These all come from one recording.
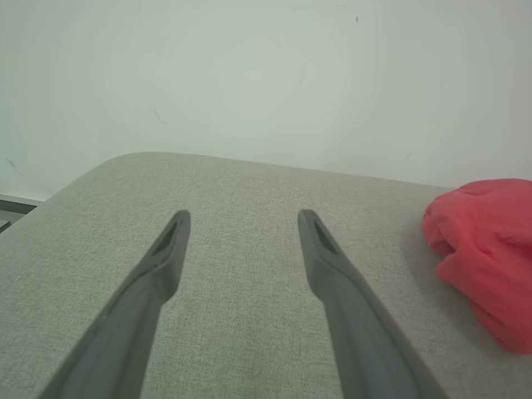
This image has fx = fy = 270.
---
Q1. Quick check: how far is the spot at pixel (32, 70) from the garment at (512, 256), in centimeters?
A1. 90.9cm

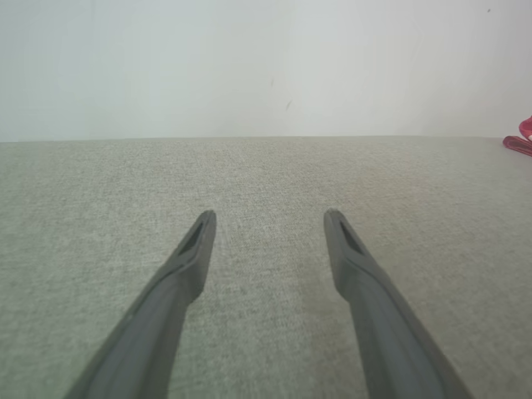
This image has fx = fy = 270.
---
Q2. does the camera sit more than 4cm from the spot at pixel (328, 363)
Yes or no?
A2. Yes

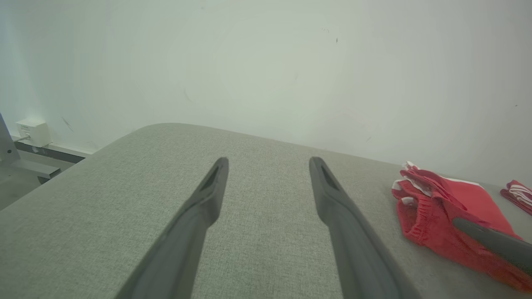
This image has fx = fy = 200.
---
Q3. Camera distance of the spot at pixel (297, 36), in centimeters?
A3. 53.1cm

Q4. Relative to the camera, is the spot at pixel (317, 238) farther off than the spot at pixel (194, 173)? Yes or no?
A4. No

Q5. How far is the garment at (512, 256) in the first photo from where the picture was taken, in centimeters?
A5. 21.2cm

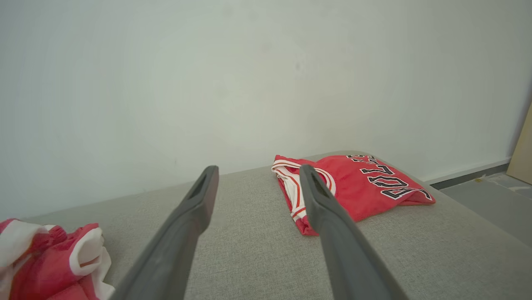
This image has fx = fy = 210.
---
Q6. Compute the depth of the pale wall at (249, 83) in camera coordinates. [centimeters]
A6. 54.2cm

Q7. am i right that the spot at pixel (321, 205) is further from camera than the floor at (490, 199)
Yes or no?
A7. No

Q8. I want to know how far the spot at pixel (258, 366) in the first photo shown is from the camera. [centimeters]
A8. 17.9cm

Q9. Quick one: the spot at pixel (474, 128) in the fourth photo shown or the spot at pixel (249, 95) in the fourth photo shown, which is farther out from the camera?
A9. The spot at pixel (474, 128) in the fourth photo shown

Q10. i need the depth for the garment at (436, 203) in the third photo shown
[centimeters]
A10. 23.4cm

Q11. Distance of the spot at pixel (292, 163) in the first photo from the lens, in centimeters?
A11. 65.9cm

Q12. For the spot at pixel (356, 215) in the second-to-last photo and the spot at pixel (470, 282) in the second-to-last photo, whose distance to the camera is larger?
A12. The spot at pixel (470, 282) in the second-to-last photo

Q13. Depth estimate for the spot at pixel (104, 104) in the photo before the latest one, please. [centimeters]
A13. 66.3cm

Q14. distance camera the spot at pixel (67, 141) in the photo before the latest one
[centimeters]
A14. 74.5cm

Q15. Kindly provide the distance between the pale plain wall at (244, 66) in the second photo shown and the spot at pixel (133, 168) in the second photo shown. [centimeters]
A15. 30.3cm

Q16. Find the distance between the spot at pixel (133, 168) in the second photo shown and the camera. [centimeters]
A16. 19.0cm

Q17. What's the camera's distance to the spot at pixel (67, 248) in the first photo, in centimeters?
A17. 24.7cm

